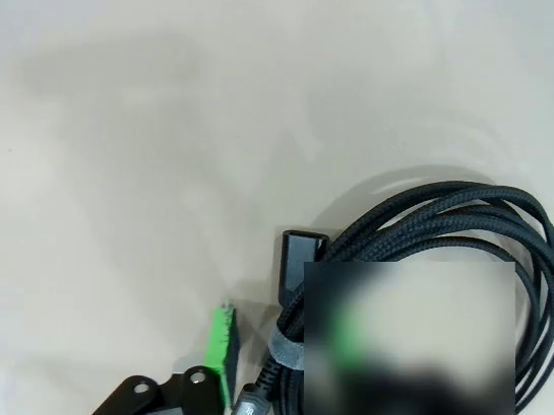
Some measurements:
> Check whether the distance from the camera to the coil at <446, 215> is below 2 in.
No
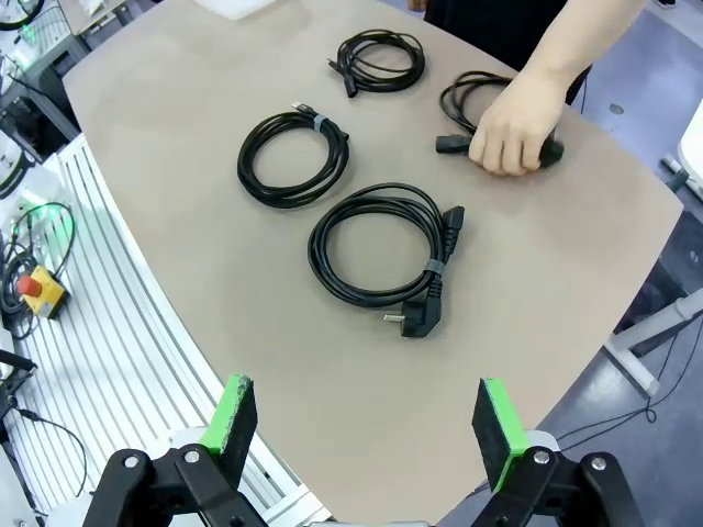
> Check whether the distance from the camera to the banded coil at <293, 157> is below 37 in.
Yes
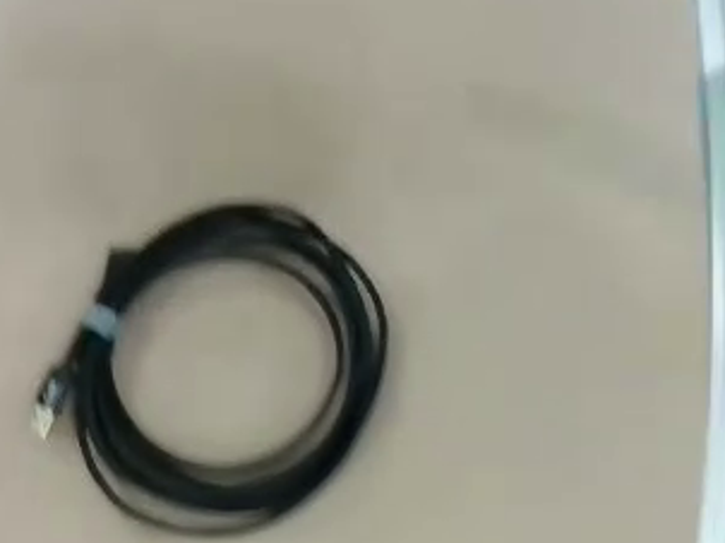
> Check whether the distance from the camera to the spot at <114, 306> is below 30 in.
Yes
